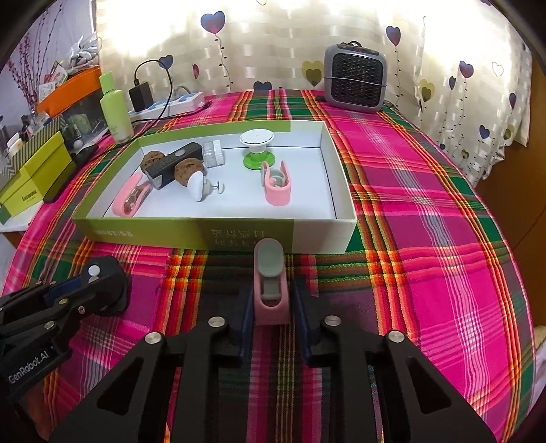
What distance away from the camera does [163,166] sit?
0.184m

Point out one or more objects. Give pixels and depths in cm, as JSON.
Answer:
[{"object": "pink clip", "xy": [271, 290], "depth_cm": 10.7}, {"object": "green-sided cardboard box", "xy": [177, 233], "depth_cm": 13.2}]

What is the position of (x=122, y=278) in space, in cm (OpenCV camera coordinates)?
(-10.7, 3.6, 12.0)

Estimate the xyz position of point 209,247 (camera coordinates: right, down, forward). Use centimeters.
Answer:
(-4.4, 1.4, 14.4)

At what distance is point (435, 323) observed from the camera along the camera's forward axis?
98 millimetres

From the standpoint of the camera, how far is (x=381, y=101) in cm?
29.8

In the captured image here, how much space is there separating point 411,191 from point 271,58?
462 mm

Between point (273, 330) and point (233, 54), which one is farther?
point (233, 54)

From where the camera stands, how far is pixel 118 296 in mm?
112

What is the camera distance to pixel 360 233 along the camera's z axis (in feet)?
0.492

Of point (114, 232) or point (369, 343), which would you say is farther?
point (114, 232)

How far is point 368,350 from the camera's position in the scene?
62 mm

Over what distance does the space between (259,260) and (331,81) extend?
0.354m

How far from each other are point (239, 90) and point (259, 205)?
1.467 ft

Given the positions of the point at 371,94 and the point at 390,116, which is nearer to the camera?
the point at 371,94

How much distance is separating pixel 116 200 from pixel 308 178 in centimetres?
18.6

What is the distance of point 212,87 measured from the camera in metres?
0.447

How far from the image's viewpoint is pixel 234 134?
0.721 feet
